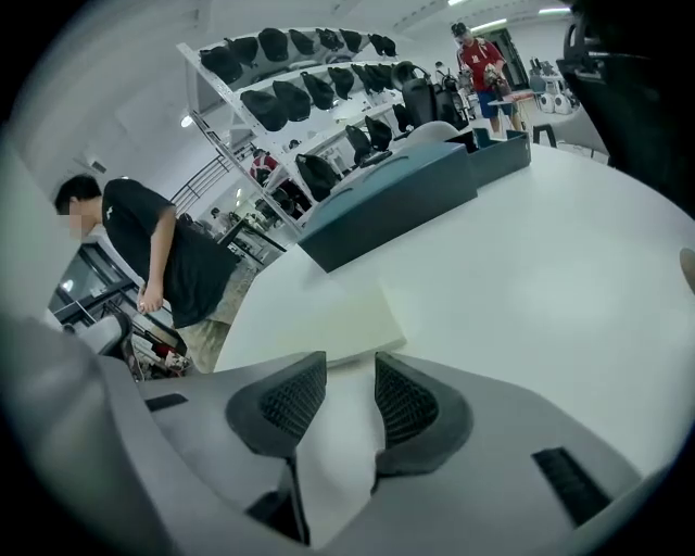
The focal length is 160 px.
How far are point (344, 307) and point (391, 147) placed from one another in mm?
1383

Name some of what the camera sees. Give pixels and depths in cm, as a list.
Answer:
- case (325, 316): 18.7 cm

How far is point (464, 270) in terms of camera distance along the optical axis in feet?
0.423

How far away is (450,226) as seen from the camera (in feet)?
0.567

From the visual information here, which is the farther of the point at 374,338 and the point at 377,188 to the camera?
the point at 377,188

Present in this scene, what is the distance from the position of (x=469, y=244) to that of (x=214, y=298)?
83.7cm

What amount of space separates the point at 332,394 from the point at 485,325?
12.9cm

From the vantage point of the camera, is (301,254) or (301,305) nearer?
(301,305)

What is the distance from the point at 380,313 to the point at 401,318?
19 mm

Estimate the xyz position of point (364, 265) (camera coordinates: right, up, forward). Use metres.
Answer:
(0.020, 0.014, 0.219)

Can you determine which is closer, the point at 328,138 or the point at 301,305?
the point at 301,305

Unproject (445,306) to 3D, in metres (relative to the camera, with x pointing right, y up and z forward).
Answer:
(0.077, -0.025, 0.120)

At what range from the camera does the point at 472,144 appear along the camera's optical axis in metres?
0.225

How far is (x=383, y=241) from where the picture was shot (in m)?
0.221

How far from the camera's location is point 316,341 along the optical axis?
0.169 m

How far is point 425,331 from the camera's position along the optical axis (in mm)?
117

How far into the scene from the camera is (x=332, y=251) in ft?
0.765

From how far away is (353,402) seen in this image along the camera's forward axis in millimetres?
107
